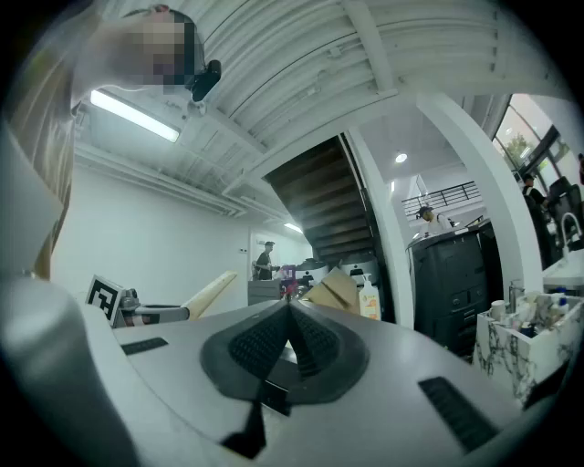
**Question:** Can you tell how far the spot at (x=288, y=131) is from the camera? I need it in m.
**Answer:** 1.62 m.

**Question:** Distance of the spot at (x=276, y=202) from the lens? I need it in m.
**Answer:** 3.21 m.

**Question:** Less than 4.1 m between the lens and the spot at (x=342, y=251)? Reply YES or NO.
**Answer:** YES.

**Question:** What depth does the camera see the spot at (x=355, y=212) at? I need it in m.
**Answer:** 2.25 m.

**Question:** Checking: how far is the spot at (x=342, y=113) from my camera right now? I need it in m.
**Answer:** 1.17 m.

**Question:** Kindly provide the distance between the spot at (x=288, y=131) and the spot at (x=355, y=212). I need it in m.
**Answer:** 1.66 m.

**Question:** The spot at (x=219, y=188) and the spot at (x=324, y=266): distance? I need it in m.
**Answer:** 2.56 m.

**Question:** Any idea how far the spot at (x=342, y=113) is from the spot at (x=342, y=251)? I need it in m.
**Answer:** 2.49 m.

